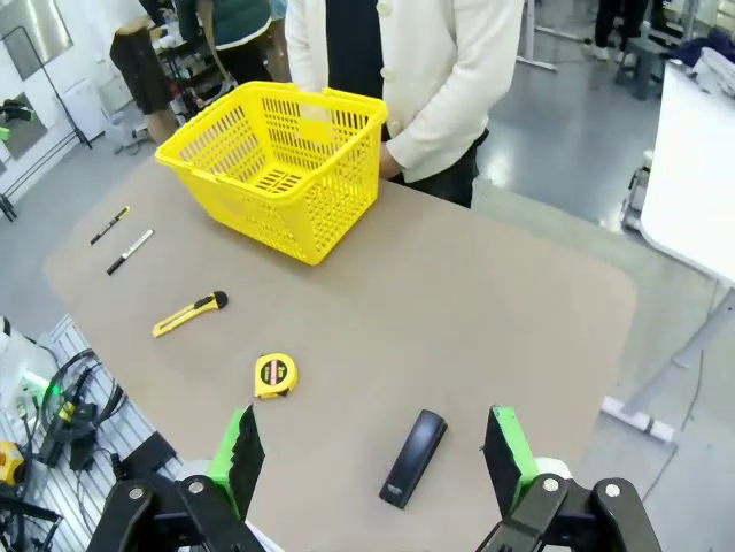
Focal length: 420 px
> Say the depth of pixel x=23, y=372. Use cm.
69.3 centimetres.
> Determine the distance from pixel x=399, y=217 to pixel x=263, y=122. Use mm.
349 millimetres.
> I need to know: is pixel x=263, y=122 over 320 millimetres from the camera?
Yes.
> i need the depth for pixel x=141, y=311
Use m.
0.683 metres.
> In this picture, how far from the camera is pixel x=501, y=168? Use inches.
84.0 inches.
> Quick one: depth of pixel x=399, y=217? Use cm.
71.1 centimetres.
